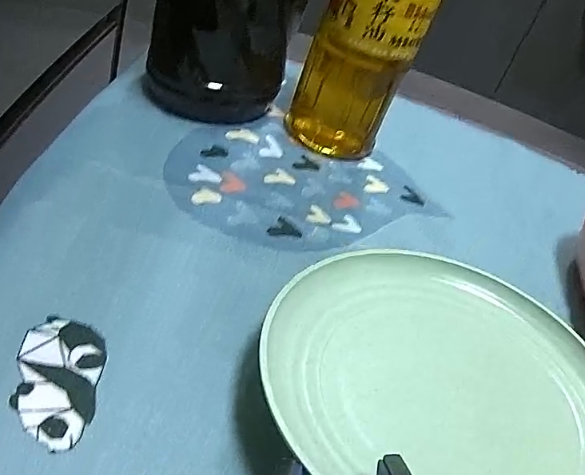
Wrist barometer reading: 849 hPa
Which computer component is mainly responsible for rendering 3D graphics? The graphics processing unit (GPU).
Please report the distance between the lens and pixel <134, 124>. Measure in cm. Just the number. 29.3
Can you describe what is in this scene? A table with a blue covering holds a pale green plate, a dark bottle and a clear bottle of golden liquid with a yellow label. The covering is decorated with a black and white panda and a patch of small colourful marks.
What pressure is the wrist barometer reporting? 849 hPa
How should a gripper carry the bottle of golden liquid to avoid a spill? Keep it upright with a firm, steady grip.
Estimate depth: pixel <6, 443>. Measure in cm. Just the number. 16.0
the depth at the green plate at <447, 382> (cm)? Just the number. 19.3
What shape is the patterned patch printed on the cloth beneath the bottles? It is a rounded oval that tapers to a point on one side.
